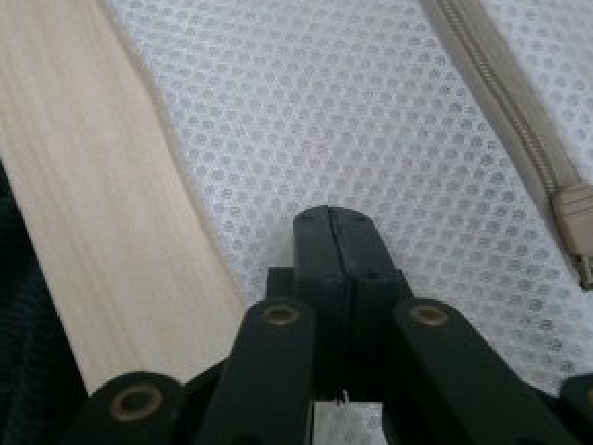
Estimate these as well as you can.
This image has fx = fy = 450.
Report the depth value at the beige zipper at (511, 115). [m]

0.112

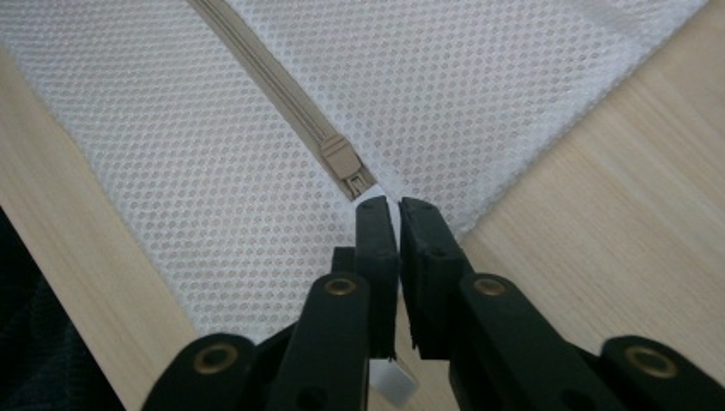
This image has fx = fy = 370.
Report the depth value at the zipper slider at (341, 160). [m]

0.143

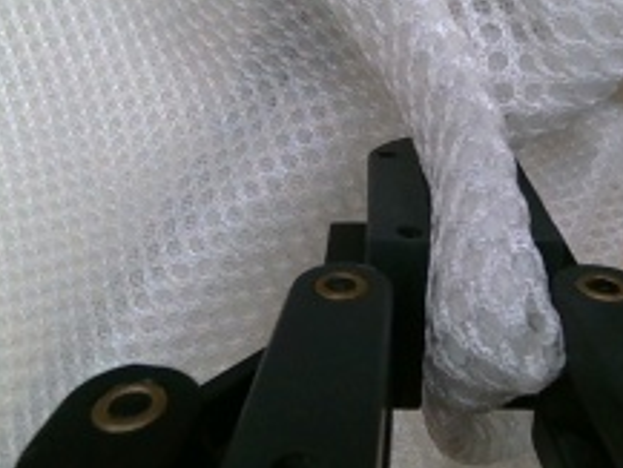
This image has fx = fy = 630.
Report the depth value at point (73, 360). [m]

0.140

